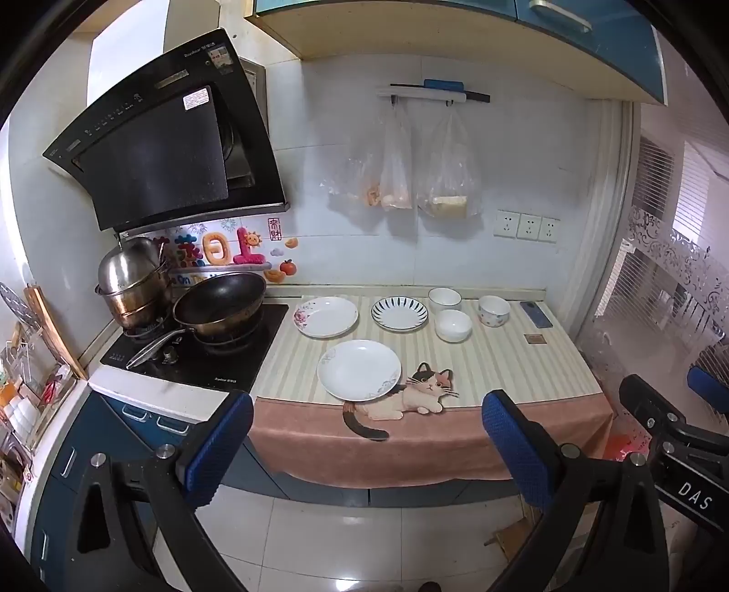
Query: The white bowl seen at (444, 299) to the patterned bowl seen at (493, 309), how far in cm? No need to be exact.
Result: 18 cm
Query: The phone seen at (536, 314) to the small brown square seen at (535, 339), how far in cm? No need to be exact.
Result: 15 cm
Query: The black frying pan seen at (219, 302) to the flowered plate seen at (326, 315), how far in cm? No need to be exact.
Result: 36 cm
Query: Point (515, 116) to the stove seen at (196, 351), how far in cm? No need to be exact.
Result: 122 cm
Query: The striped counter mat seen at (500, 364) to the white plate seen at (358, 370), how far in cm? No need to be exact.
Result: 40 cm
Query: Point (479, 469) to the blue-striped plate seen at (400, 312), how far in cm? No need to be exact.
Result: 55 cm
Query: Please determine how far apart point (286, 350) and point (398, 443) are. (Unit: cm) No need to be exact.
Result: 42 cm
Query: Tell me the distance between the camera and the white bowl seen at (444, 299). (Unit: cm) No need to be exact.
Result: 90 cm
